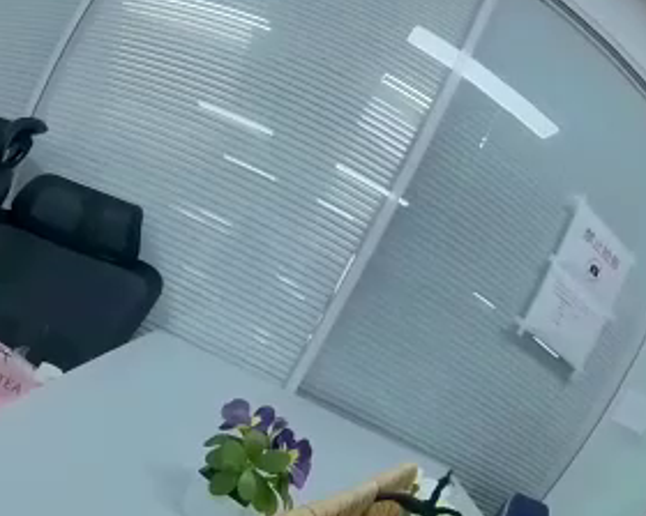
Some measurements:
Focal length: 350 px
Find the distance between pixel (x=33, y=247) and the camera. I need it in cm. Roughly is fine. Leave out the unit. 71
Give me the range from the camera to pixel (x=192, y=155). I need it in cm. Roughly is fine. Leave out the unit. 95
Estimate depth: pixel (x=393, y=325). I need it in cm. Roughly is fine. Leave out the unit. 101
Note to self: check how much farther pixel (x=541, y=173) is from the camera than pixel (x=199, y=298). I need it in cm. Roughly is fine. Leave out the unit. 18
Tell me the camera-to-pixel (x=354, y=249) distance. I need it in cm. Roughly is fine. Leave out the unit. 100
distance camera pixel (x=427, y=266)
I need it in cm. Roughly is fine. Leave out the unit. 103
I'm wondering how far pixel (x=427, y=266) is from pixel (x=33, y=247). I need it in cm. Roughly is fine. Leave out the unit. 106
